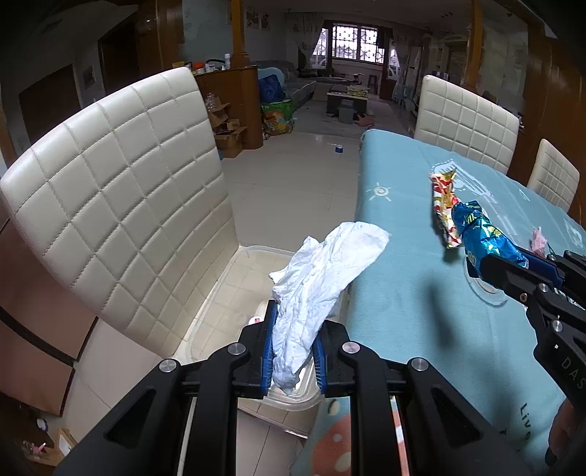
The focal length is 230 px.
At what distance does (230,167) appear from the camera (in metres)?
1.865

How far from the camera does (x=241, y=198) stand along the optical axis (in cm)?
155.4

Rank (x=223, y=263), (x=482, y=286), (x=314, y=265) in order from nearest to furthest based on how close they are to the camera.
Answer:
(x=314, y=265) < (x=482, y=286) < (x=223, y=263)

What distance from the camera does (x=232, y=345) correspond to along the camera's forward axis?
0.079 m

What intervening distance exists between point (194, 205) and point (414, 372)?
0.445 m

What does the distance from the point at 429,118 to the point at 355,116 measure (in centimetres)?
267.6

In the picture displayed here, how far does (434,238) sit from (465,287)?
3.06 inches

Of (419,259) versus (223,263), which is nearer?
(419,259)

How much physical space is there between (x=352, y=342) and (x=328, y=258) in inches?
1.49

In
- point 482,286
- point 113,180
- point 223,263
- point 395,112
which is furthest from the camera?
point 395,112

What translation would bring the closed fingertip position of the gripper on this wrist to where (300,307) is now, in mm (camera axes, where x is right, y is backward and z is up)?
(3, 43, 11)

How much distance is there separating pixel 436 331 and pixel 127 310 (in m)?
0.424

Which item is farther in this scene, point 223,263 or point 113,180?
point 223,263

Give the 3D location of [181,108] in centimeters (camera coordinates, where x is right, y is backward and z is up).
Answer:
(-19.7, -30.5, 24.7)

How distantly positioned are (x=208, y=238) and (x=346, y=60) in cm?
597.5

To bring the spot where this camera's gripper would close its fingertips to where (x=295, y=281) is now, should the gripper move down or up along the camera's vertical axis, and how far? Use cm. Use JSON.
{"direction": "up", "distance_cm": 2.0}

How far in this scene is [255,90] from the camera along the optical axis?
1697 millimetres

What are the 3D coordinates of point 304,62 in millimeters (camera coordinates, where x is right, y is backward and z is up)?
(263, -4112, 4587)

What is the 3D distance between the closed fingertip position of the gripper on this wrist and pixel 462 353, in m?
0.177

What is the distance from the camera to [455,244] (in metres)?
0.213

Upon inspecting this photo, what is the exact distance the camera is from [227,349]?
0.077m

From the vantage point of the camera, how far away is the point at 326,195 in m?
1.559

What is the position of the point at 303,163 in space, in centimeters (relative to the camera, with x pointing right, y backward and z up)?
(8.4, -187.6, 74.8)

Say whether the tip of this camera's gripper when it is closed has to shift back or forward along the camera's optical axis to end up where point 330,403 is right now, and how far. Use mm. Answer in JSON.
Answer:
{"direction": "forward", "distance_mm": 22}

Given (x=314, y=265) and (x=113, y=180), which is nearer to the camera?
(x=314, y=265)

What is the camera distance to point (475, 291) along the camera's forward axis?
196 mm

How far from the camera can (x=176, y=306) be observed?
0.425m
